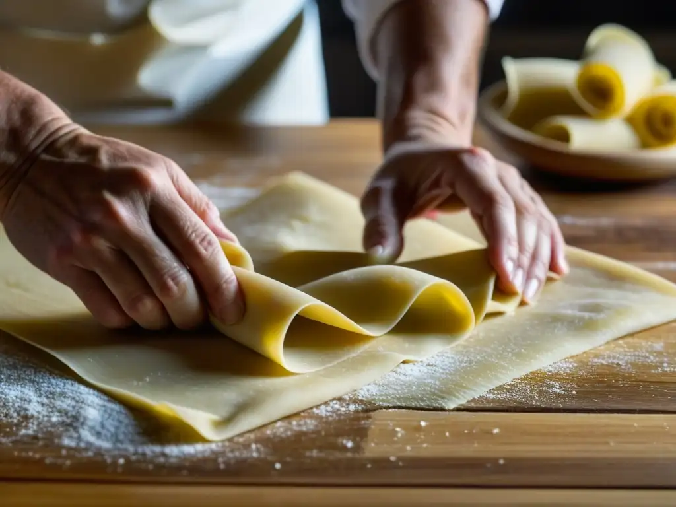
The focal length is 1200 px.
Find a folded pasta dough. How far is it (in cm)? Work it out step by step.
Pixel: (589, 133)
Edge pixels: (534, 128), (640, 140)
Size in pixels = sqrt((640 - 534)^2 + (140 - 128)^2) = 107 px
Physical size: about 8.5 cm
Depth = focal length * physical size / size in pixels = 1200 * 8.5 / 107 = 95.3 cm
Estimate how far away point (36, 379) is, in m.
0.69
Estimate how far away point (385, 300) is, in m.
0.73
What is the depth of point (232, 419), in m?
0.65
